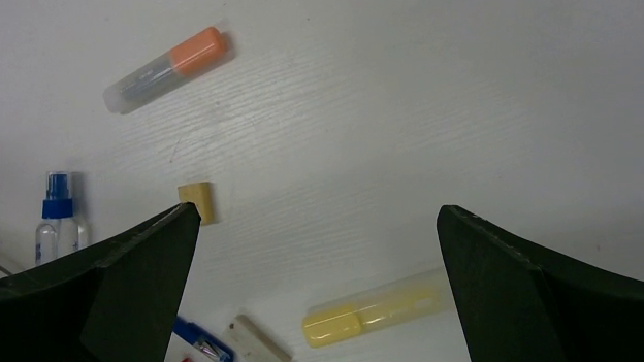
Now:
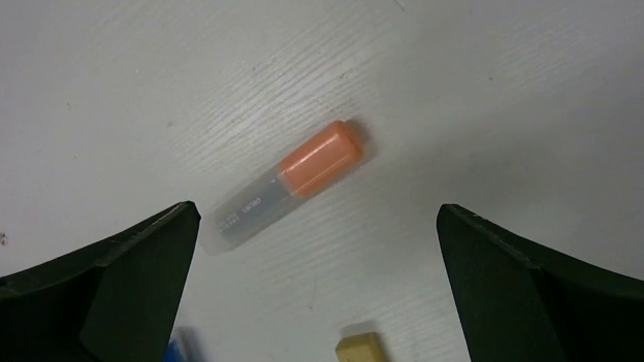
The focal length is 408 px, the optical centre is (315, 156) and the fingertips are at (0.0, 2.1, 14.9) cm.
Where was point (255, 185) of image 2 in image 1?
[152, 62]
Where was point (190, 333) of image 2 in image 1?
[80, 176]
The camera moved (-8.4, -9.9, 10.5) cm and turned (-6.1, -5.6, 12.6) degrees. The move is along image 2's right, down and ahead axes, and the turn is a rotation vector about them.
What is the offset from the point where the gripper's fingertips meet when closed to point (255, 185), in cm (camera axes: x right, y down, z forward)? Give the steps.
In image 1: (152, 62)
Lens distortion: small
With the camera's turn undone = (152, 62) rotated by (6.1, 5.6, -12.6) degrees = (172, 53)
Disparity in y = 53 - 185 = -132 px
Pixels from centre = 53 - 156 = -103 px
Depth = (focal length × move down - pixels from centre × move ahead) / disparity = (408 × (-9.9) - (-103) × 10.5) / (-132) = (-4039.2 - (-1081.5)) / (-132) = -2957.7 / (-132) = 22.4 cm
Right of the camera = (x - centre x) × depth / focal length = (255 - 315) × 22.4 / 408 = -3.3 cm
Down from the camera = (y - centre y) × depth / focal length = (185 - 156) × 22.4 / 408 = 1.6 cm
From the fingertips = (right, down, depth) - fingertips = (-3.3, 1.6, 22.4) - (0.0, 2.1, 14.9) = (-3.3, -0.5, 7.5) cm
Would the fingertips close on that exact spot? no
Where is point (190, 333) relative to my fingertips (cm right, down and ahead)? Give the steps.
In image 1: (80, 176)
Lens distortion: small
With the camera's turn undone = (80, 176) rotated by (6.1, 5.6, -12.6) degrees = (136, 177)
Disparity in y = 177 - 333 = -156 px
Pixels from centre = 177 - 156 = 21 px
Depth = (focal length × move down - pixels from centre × move ahead) / disparity = (408 × (-9.9) - 21 × 10.5) / (-156) = (-4039.2 - 220.5) / (-156) = -4259.7 / (-156) = 27.3 cm
Right of the camera ≈ -8.4 cm
Down from the camera ≈ 12.0 cm
From the fingertips = (right, down, depth) - fingertips = (-8.4, 12.0, 27.3) - (0.0, 2.1, 14.9) = (-8.4, 9.9, 12.4) cm
Would the fingertips close on that exact spot? no
